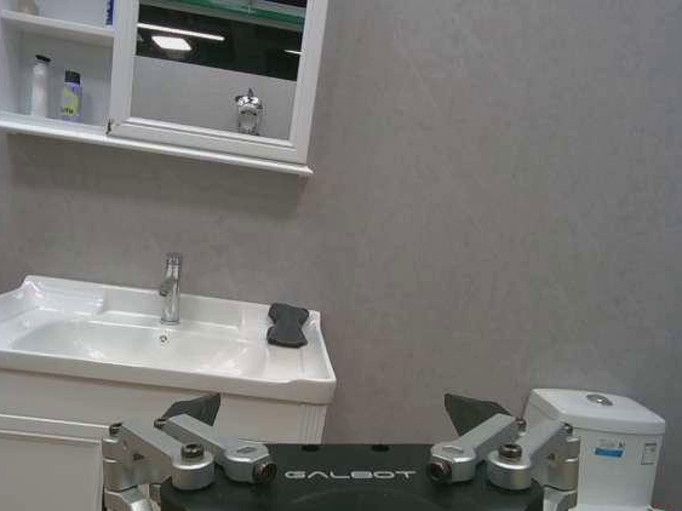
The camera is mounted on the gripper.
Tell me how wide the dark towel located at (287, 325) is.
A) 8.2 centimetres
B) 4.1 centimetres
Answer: A) 8.2 centimetres
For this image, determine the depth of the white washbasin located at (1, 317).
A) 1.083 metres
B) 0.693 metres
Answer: A) 1.083 metres
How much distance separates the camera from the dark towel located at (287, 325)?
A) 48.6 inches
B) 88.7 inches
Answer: A) 48.6 inches
